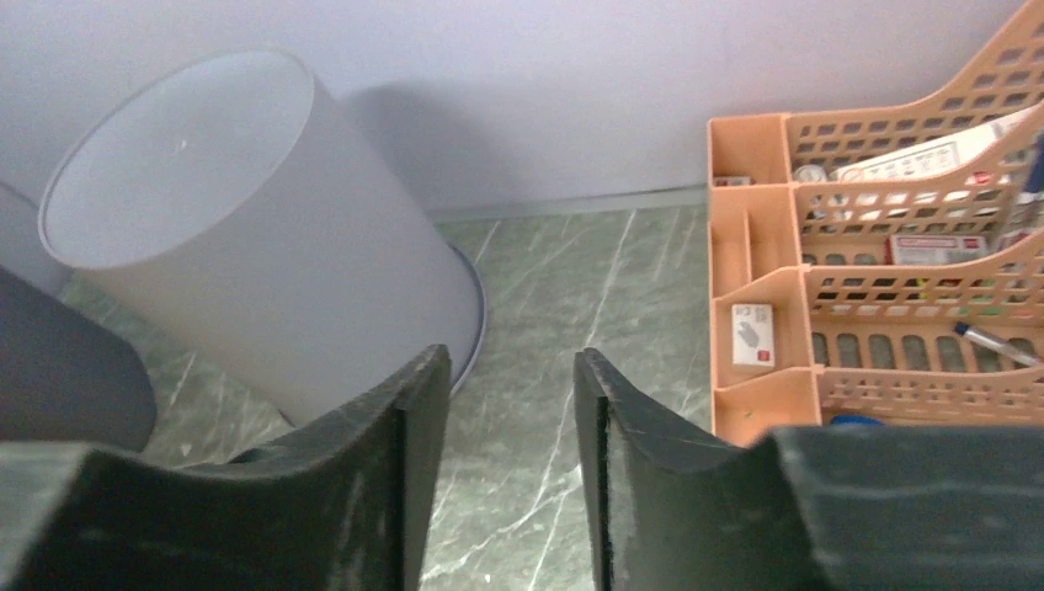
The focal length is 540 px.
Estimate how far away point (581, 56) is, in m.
0.45
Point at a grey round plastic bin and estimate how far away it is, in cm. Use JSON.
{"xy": [229, 212], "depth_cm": 30.7}
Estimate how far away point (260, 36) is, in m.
0.46
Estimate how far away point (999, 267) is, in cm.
35.6
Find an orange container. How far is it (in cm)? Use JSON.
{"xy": [839, 369], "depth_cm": 34.7}
